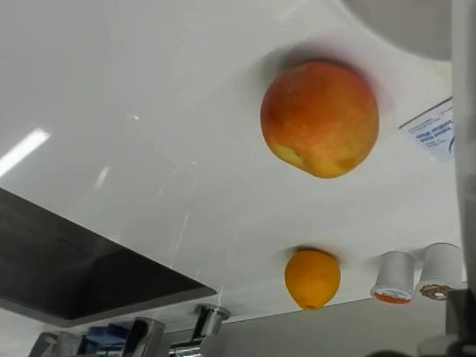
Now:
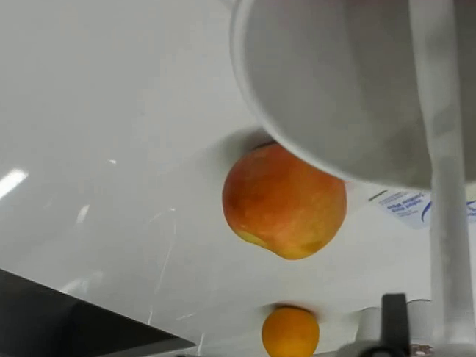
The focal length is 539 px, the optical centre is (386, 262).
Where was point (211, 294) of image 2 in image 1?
[236, 234]
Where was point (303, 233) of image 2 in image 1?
[339, 148]
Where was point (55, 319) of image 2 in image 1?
[78, 272]
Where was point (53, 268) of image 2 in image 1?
[86, 203]
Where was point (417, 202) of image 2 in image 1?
[446, 130]
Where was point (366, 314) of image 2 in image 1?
[387, 258]
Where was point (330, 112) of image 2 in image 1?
out of view
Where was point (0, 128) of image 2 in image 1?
[48, 45]
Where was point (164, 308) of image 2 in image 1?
[189, 251]
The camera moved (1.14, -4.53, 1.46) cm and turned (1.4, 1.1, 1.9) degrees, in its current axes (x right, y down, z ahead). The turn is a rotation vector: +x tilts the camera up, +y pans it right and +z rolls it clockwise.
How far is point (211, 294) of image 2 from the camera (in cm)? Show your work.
In image 1: (236, 234)
Lens distortion: small
With the camera's turn undone = (236, 234) rotated by (-1.4, -1.1, -1.9) degrees = (224, 252)
Disparity in y = 252 - 294 = -42 px
Pixels from centre = 252 - 262 = -10 px
Depth = (focal length × move down - pixels from centre × move ahead) / disparity = (539 × (-4.53) - (-10) × 1.46) / (-42) = (-2441.67 - (-14.6)) / (-42) = -2427.07 / (-42) = 57.8 cm
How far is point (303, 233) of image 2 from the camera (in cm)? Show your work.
In image 1: (339, 148)
Lens distortion: small
With the camera's turn undone = (339, 148) rotated by (-1.4, -1.1, -1.9) degrees = (325, 163)
Disparity in y = 163 - 233 = -70 px
Pixels from centre = 163 - 262 = -99 px
Depth = (focal length × move down - pixels from centre × move ahead) / disparity = (539 × (-4.53) - (-99) × 1.46) / (-70) = (-2441.67 - (-144.54)) / (-70) = -2297.13 / (-70) = 32.8 cm
